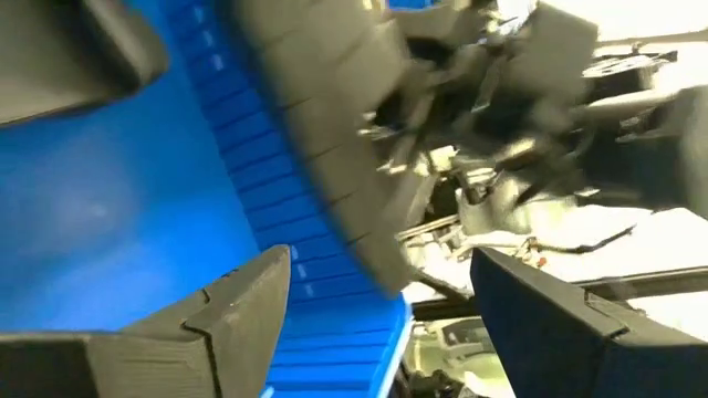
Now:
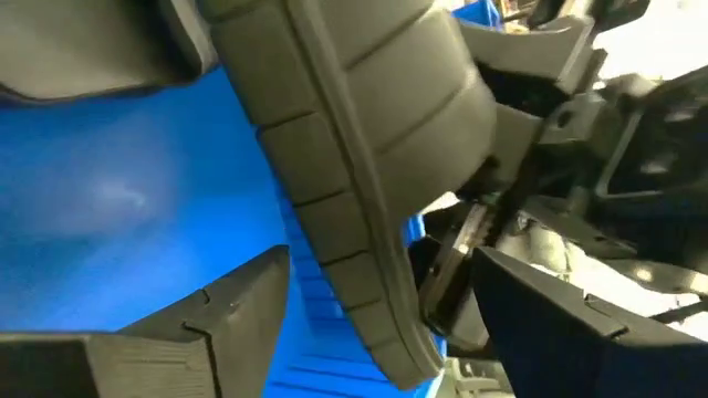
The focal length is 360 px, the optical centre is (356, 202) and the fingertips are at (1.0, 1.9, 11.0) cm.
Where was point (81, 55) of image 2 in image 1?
[21, 80]
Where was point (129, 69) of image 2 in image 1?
[70, 87]
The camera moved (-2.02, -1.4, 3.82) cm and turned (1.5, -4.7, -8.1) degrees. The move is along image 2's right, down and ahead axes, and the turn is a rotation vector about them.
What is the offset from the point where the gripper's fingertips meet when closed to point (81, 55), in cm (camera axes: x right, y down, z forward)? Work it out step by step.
Match in image 1: (21, 80)
Lens distortion: small
Without the rotation = (21, 80) rotated by (-1.5, 4.7, 8.1) degrees = (93, 58)
Parallax in x = 93 - 81 = 12 px
Pixels from centre = 93 - 356 = -263 px
Depth = (focal length * move right - pixels from centre * move ahead) / parallax = (360 * (-2.02) - (-263) * 3.82) / 12 = (-727.2 - (-1004.66)) / 12 = 277.46 / 12 = 23.1 cm
Right of the camera ≈ -17.9 cm
Down from the camera ≈ -9.5 cm
Offset = (right, down, depth) - fingertips = (-17.9, -9.5, 23.1) - (1.0, 1.9, 11.0) = (-18.9, -11.4, 12.1) cm
Between the fingers? no
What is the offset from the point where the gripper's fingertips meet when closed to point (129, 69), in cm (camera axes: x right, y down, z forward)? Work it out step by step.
Match in image 1: (70, 87)
Lens distortion: small
Without the rotation = (70, 87) rotated by (-1.5, 4.7, 8.1) degrees = (134, 69)
Parallax in x = 134 - 129 = 5 px, too small to triangulate
Depth by eye ≈ 26.6 cm
Right of the camera ≈ -17.0 cm
Down from the camera ≈ -10.0 cm
Offset = (right, down, depth) - fingertips = (-17.0, -10.0, 26.6) - (1.0, 1.9, 11.0) = (-18.0, -11.9, 15.6) cm
Between the fingers? no
